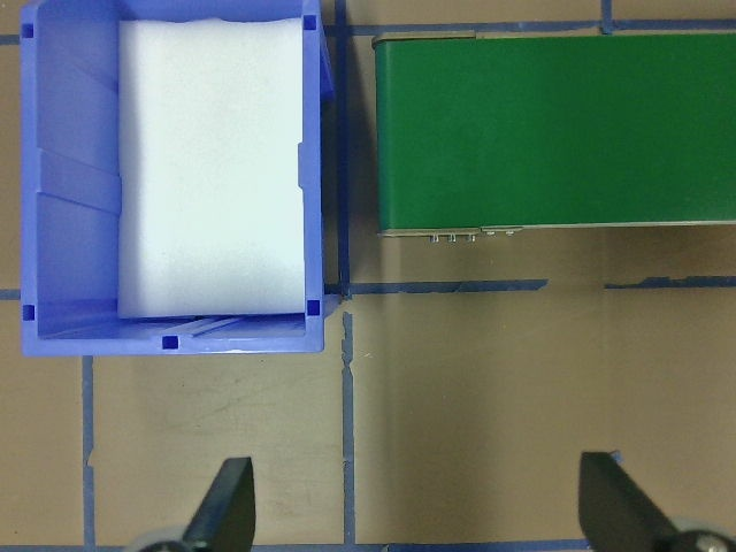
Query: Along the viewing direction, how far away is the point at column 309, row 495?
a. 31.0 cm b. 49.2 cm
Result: b. 49.2 cm
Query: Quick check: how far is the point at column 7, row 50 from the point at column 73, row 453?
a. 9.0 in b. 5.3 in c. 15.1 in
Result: c. 15.1 in
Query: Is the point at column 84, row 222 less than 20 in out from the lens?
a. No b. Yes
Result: b. Yes
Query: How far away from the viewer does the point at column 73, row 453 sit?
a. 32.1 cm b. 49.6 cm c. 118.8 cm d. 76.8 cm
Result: b. 49.6 cm
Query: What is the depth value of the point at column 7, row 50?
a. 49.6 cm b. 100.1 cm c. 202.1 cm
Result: a. 49.6 cm
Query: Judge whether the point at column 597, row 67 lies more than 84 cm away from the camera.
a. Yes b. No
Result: b. No
